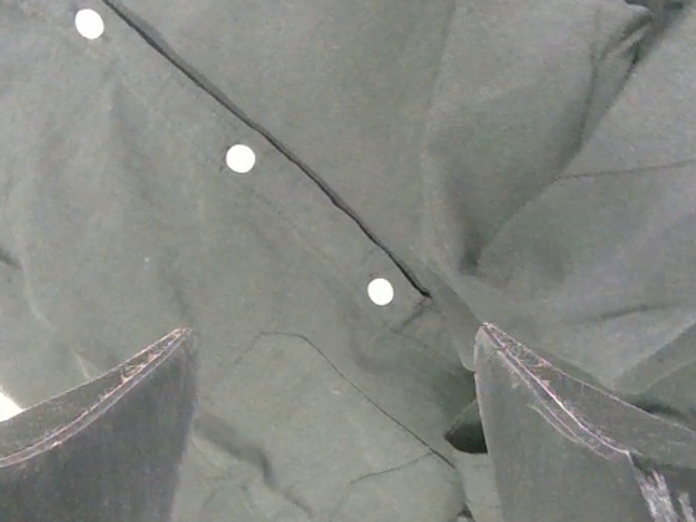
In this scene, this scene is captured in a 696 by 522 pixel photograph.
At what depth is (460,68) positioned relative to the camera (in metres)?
0.170

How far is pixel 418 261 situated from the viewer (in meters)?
0.256

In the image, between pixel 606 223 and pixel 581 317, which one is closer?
pixel 606 223

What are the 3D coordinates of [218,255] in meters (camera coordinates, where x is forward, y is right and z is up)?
(0.282, -0.062, 0.002)

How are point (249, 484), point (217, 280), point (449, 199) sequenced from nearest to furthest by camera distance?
point (449, 199)
point (217, 280)
point (249, 484)

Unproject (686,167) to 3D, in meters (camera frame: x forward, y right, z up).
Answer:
(0.146, 0.087, 0.024)

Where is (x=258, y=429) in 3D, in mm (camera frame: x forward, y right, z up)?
(308, -47, -90)

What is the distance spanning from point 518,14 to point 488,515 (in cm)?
19.5

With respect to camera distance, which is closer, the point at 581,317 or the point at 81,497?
the point at 81,497

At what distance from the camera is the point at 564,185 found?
0.489 ft

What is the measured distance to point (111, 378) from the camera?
0.109 meters

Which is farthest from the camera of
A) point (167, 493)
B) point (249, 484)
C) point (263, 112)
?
point (249, 484)

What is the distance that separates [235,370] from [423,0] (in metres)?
0.197

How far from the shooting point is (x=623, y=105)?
0.145m

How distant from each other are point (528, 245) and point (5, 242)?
27.1 centimetres

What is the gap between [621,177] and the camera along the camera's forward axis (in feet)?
0.478

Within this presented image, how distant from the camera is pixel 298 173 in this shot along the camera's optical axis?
0.856 feet

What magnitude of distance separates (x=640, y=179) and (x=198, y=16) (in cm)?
19.2

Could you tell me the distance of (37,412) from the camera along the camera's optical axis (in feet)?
0.307

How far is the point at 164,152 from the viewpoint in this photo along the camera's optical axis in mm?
271

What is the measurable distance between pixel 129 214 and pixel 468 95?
0.605 feet

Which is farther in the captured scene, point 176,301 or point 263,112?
point 176,301

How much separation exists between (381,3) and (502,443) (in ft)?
0.595
